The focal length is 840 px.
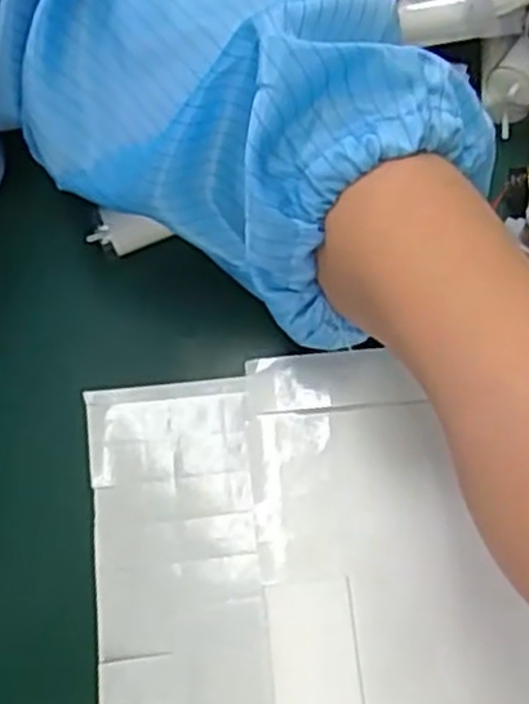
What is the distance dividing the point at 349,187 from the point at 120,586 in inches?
6.53

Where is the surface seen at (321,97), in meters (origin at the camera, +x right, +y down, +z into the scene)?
(0.015, -0.066, 0.220)

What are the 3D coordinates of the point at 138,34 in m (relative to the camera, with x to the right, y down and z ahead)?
(-0.038, -0.097, 0.263)

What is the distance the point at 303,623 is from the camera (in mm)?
293

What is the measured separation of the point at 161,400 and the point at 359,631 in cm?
11.0

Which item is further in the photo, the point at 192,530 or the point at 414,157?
the point at 192,530

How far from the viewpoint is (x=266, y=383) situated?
1.048 feet

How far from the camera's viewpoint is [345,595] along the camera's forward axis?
296 millimetres

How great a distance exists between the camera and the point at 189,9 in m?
0.256

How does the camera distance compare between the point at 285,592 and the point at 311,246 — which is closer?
the point at 311,246

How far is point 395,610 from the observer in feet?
0.962

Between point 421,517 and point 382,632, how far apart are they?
42mm

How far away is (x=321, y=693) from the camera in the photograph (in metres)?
0.286

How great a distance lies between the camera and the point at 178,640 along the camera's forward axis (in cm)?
29.4

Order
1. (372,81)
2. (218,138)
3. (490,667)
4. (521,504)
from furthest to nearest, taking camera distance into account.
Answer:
(490,667) → (218,138) → (372,81) → (521,504)

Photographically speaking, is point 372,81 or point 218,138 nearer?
point 372,81

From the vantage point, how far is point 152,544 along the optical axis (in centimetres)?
30.6

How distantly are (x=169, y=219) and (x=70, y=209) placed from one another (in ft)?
0.268

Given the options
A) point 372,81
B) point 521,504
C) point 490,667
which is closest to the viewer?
point 521,504

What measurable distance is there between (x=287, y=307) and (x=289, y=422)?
0.077 metres

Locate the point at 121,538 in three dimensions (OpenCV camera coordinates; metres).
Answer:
(-0.051, 0.067, 0.307)

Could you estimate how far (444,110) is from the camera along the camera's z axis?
23.7 centimetres
